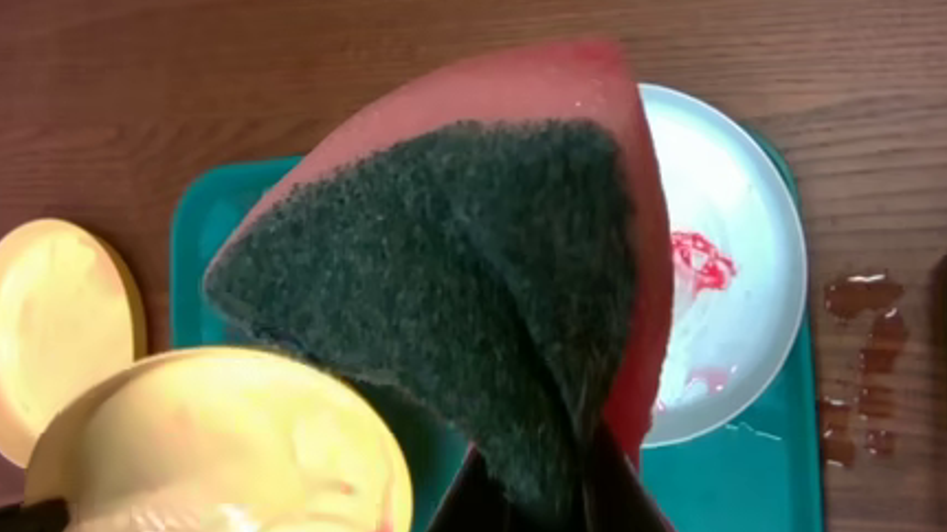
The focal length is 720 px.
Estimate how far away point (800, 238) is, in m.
0.34
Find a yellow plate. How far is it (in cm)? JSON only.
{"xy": [56, 317], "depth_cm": 54.4}
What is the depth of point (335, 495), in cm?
36.9
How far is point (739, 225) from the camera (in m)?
0.36
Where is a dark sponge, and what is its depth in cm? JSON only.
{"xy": [431, 271], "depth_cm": 9.6}
